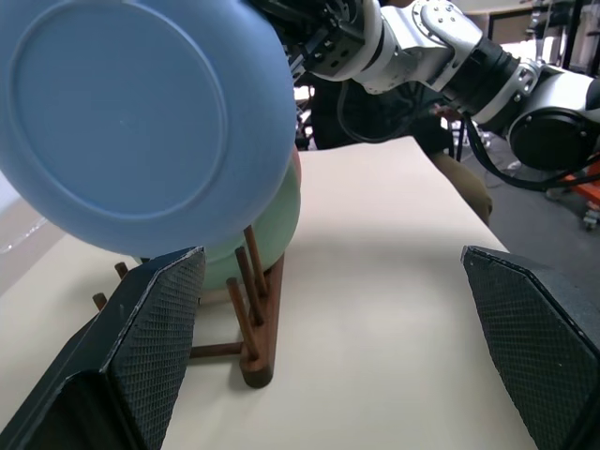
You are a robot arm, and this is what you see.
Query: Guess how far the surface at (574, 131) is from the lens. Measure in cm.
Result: 28.3 cm.
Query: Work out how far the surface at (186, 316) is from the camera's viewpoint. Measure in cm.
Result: 8.6 cm.
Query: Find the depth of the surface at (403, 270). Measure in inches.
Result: 15.0 in.
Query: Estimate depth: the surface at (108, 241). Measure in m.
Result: 0.207 m.
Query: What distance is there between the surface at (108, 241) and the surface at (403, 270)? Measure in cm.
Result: 27.9 cm.
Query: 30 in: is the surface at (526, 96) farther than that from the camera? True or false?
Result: False.
